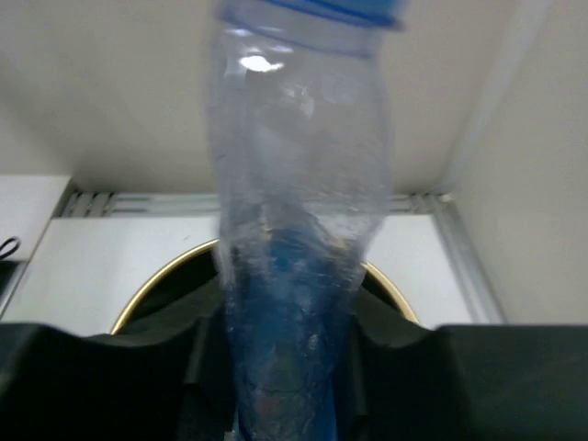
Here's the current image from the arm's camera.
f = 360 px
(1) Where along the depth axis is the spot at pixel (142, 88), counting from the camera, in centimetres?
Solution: Maybe 55.5 cm.
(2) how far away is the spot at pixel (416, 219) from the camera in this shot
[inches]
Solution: Approximately 27.3 in.
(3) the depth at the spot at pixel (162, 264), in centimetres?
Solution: Around 58.4 cm.
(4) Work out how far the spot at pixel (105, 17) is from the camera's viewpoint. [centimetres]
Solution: The depth is 47.6 cm.
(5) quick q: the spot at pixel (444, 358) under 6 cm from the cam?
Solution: Yes.
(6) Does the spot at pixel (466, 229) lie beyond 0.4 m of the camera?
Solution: Yes.
